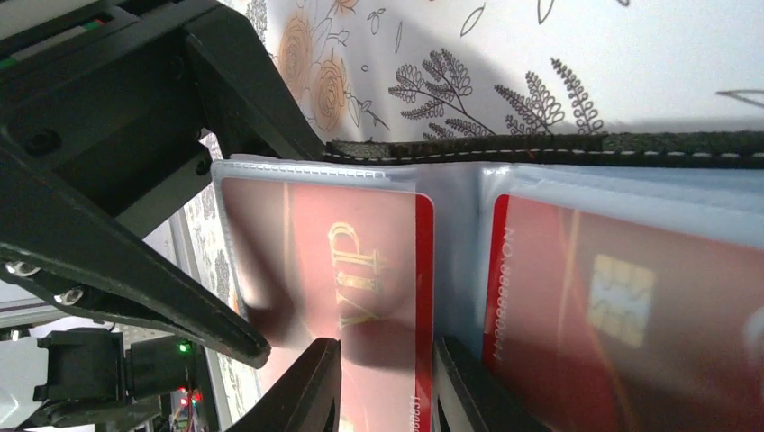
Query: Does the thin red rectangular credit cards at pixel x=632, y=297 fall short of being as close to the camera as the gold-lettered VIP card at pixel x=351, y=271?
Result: no
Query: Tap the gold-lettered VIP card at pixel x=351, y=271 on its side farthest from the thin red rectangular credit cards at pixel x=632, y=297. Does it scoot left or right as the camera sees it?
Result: right
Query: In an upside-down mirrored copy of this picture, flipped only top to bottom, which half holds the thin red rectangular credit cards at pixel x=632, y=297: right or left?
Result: right
